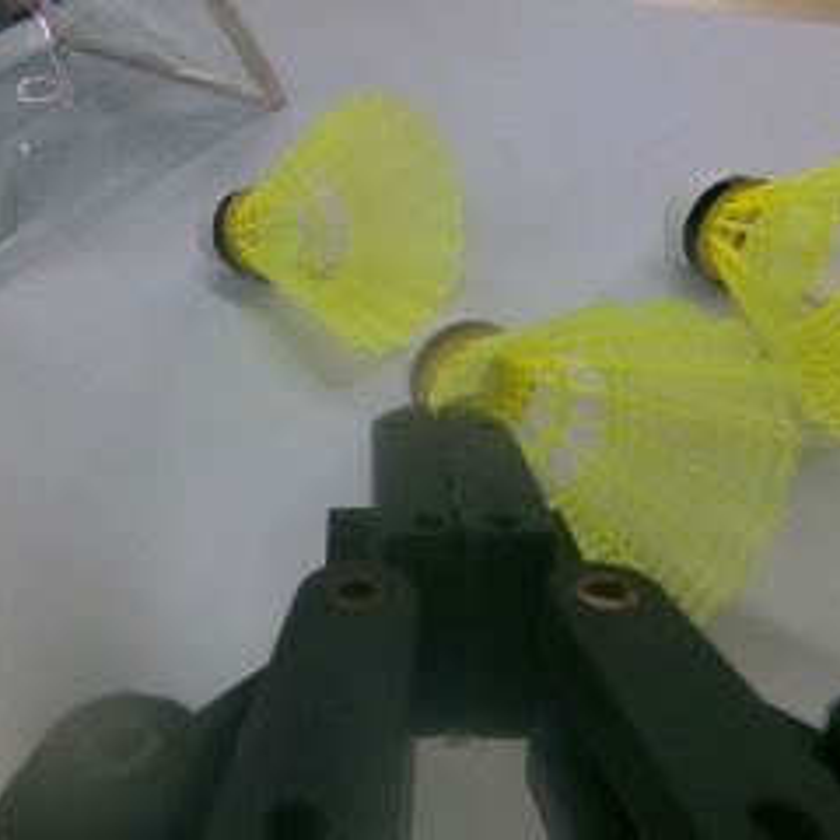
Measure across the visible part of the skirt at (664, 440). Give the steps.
True size ≈ 6.0 cm
Edges: (543, 322), (766, 540)
Size in pixels = √((766 - 543)² + (540 - 322)²) = 312 px
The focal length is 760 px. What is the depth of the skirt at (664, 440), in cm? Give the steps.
Distance = focal length × true size / size in pixels = 760 × 6.0 / 312 = 14.6 cm
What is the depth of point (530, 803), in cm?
12.7
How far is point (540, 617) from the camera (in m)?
0.074
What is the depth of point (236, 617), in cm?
16.2
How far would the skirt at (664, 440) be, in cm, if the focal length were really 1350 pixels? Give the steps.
Distance = focal length × true size / size in pixels = 1350 × 6.0 / 312 = 26.0 cm
